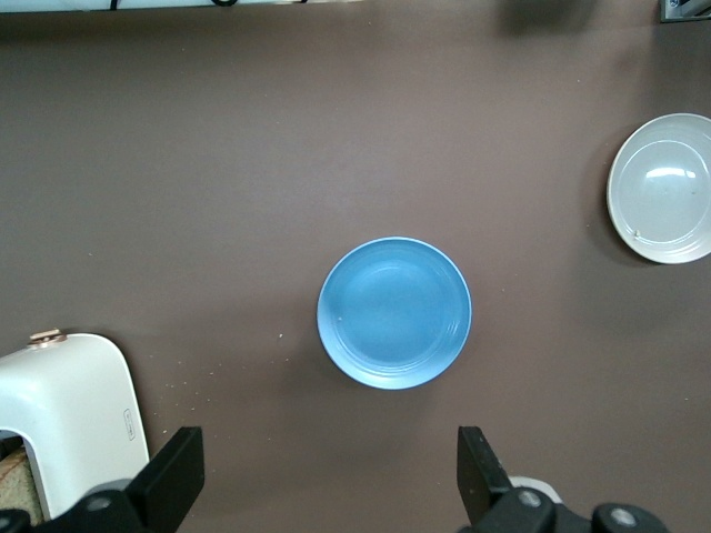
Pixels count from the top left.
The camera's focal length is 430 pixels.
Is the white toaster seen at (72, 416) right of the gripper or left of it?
left
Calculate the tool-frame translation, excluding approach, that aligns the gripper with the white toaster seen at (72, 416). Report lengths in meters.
left: 0.271 m, down: 0.102 m
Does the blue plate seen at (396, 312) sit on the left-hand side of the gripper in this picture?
no
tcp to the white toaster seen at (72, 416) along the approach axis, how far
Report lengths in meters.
0.245 m
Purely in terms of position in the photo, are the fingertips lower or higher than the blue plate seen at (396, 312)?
lower
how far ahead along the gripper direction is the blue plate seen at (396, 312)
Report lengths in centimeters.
40.2 cm
